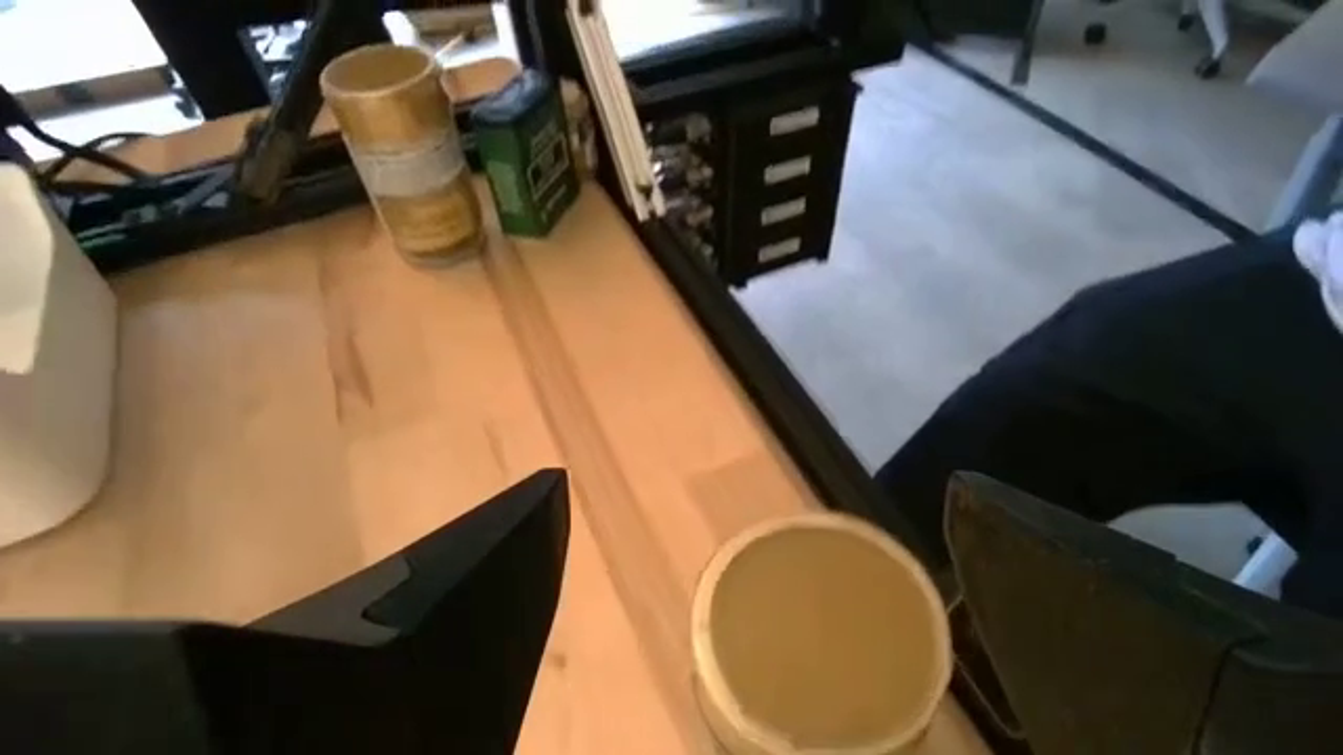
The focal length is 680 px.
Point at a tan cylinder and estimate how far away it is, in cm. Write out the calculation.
Pixel: (385, 95)
Endpoints: (358, 170), (457, 137)
Size in the image = √((457 - 358)² + (170 - 137)²) = 104 px
Physical size ≈ 5.7 cm
Depth = focal length × physical size / size in the image = 680 × 5.7 / 104 = 37.3 cm
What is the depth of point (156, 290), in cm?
40.6
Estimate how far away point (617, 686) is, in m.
0.25
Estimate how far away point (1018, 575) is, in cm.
8.5
